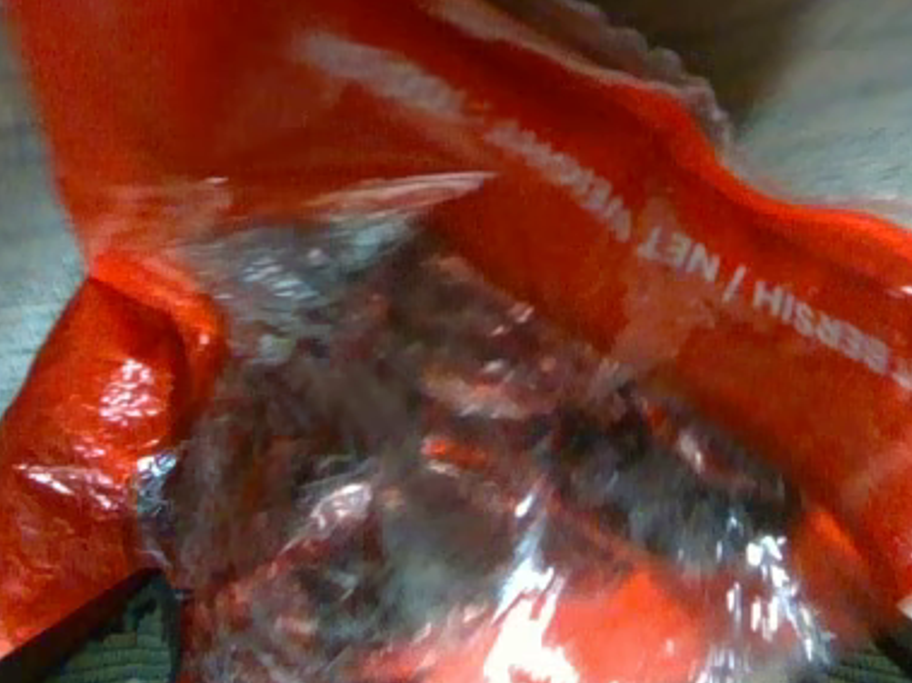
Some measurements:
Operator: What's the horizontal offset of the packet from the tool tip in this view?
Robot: 0.007 m to the right
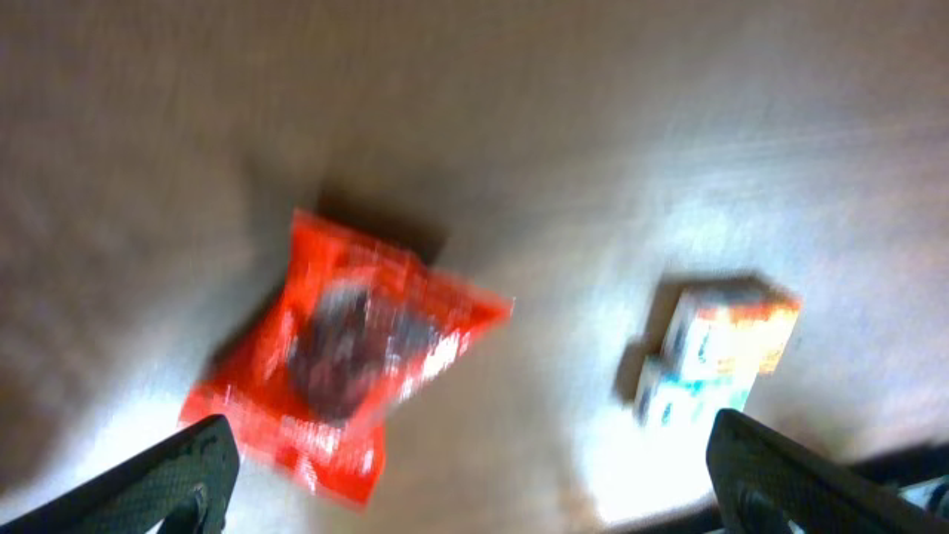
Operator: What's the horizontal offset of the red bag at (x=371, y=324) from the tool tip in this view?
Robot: 0.049 m to the left
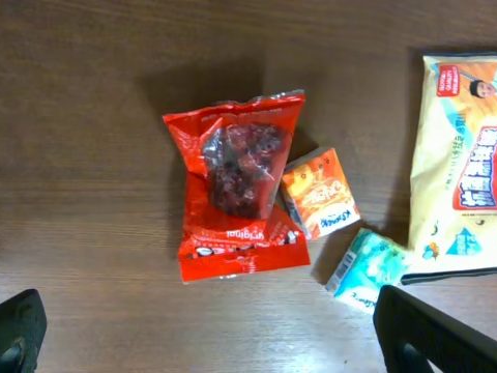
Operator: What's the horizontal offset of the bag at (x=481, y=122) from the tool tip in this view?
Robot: 0.247 m to the right
